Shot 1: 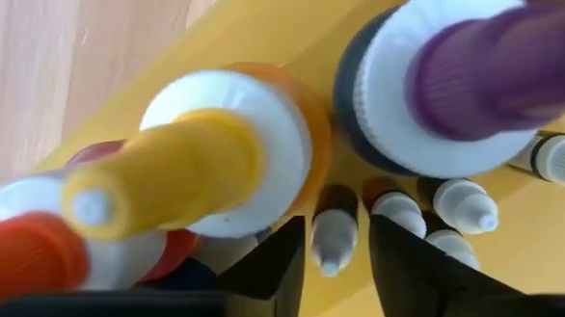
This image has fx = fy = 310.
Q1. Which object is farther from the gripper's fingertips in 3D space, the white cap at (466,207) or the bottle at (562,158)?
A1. the bottle

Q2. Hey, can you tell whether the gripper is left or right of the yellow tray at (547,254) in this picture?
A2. left

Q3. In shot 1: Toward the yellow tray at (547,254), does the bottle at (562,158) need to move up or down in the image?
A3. down

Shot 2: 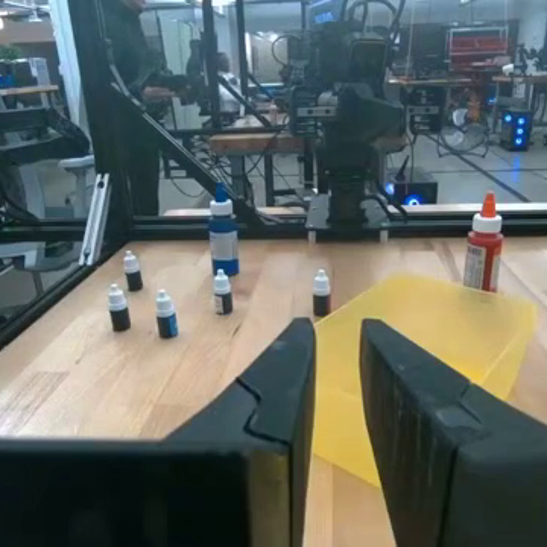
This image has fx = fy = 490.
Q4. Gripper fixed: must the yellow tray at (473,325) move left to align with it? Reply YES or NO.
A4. YES

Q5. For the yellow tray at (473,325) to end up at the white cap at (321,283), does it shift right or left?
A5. left

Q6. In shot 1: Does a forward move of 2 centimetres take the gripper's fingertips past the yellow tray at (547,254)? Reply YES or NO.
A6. NO

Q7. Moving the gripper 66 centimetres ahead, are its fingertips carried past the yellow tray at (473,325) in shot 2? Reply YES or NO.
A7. YES

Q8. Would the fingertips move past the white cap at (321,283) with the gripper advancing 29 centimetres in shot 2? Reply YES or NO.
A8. NO

